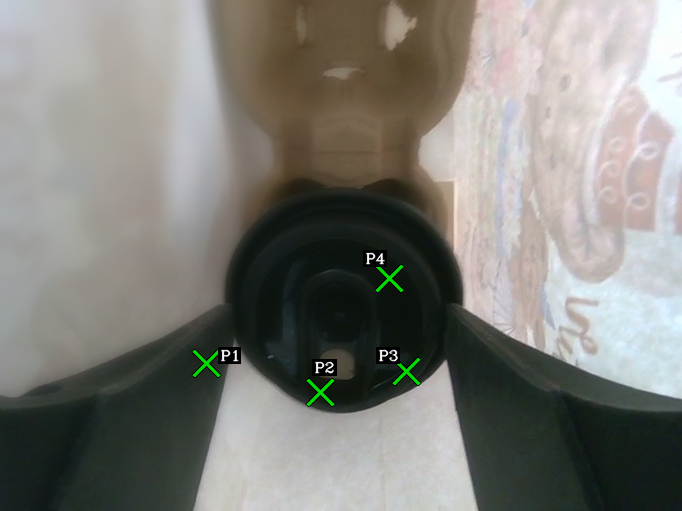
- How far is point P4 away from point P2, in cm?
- 4.9 cm
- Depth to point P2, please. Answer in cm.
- 15.0 cm
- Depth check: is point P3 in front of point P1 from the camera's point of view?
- Nope
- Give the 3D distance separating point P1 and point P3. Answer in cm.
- 6.8 cm
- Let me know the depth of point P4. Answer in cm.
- 13.9 cm
